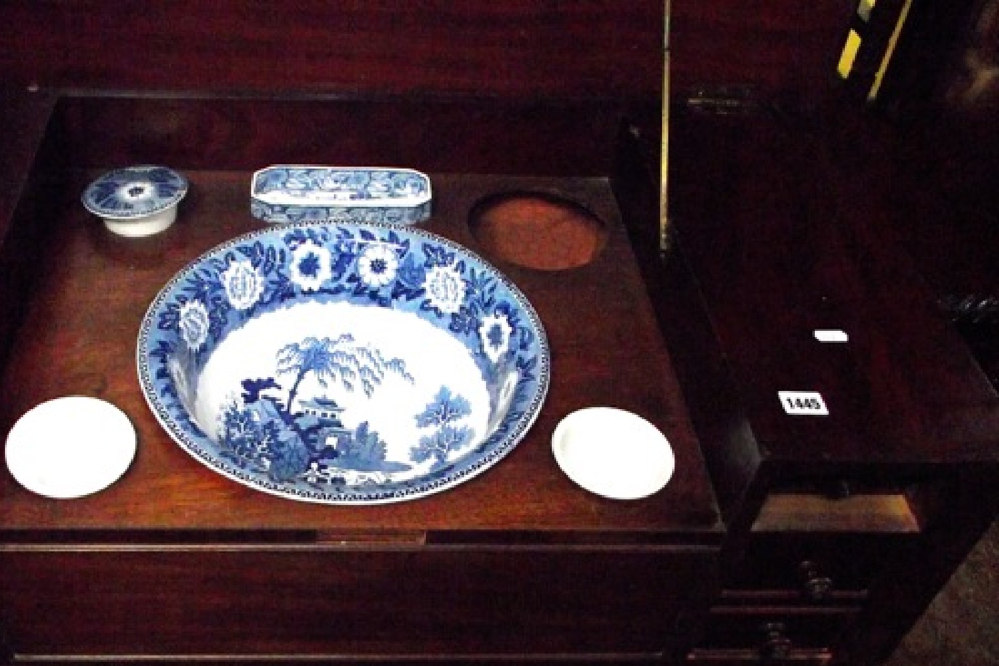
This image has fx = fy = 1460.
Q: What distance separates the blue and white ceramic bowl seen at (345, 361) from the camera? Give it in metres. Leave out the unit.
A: 1.342
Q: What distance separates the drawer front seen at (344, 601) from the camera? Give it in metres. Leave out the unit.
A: 1.214
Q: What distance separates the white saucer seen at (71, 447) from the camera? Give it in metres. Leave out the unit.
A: 1.203
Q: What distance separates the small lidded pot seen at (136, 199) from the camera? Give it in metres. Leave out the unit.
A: 1.369
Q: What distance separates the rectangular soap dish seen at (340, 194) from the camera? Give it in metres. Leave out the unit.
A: 1.390
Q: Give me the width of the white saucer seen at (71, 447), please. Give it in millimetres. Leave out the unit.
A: 106
